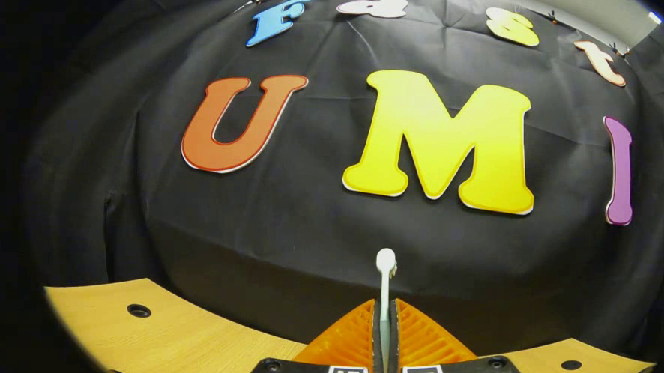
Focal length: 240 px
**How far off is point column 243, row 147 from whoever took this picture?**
Estimated at 18 inches.

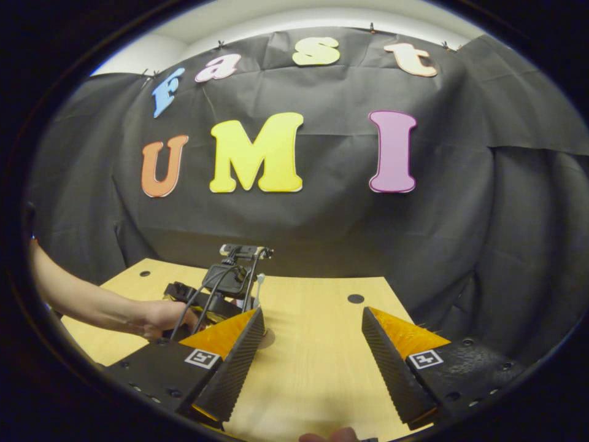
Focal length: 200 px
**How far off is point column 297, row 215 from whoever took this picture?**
Estimated at 24 inches.

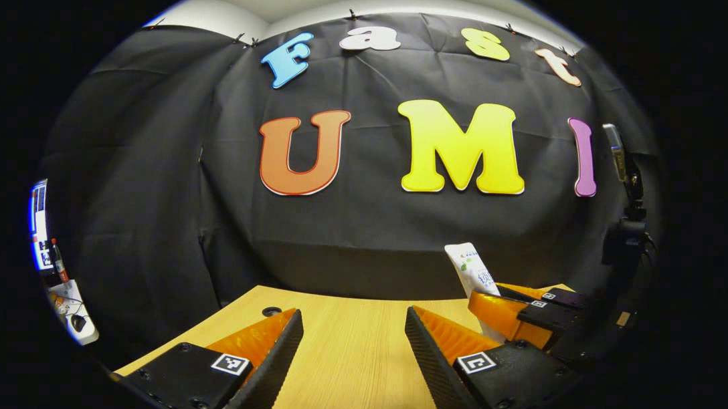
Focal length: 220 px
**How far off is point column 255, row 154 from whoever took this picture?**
Estimated at 24 inches.

